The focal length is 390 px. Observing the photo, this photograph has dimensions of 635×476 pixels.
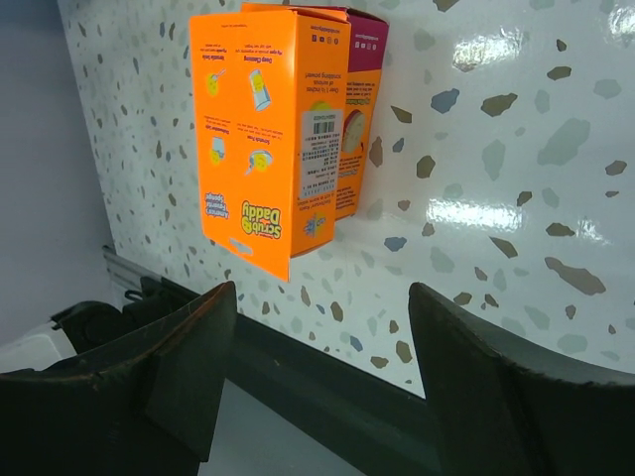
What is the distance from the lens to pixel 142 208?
0.602 metres

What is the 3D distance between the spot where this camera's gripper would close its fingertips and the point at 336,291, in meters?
0.194

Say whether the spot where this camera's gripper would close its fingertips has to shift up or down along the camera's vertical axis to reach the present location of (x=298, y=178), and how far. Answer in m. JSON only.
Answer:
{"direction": "up", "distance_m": 0.055}

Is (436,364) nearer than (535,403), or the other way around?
(535,403)

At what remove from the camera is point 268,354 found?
443 millimetres

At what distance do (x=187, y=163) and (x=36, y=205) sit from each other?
1.348 feet

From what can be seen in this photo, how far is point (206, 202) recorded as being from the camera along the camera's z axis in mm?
287

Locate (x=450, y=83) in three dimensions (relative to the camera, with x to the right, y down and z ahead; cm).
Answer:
(7.3, -9.4, 22.7)

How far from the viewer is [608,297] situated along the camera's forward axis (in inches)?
7.86

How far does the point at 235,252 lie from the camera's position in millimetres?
279

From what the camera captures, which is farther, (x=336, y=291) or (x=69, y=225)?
(x=69, y=225)

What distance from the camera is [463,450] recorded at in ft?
0.300

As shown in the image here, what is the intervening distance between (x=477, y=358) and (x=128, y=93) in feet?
1.934

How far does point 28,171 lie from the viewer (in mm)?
667

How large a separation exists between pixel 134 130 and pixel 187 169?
0.146 meters

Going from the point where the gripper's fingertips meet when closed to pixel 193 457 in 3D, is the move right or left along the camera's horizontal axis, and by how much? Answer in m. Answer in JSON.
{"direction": "left", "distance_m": 0.033}

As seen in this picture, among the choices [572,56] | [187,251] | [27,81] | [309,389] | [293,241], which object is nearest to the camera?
[572,56]

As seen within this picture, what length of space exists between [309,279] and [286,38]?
21.7cm

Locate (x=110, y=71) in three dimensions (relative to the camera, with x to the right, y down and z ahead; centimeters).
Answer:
(-30.8, -24.7, 55.3)

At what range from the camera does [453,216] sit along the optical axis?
9.75 inches

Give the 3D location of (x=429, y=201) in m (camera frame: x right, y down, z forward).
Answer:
(0.068, -0.028, 0.257)

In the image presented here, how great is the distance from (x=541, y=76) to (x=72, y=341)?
54.5 centimetres

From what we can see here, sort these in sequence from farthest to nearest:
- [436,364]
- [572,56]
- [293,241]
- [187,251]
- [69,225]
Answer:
[69,225] → [187,251] → [293,241] → [572,56] → [436,364]

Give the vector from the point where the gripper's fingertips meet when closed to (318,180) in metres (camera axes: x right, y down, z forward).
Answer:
(-0.003, -0.056, 0.086)

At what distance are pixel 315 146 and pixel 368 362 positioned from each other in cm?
20.0

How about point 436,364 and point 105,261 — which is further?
point 105,261

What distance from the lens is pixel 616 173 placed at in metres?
0.184
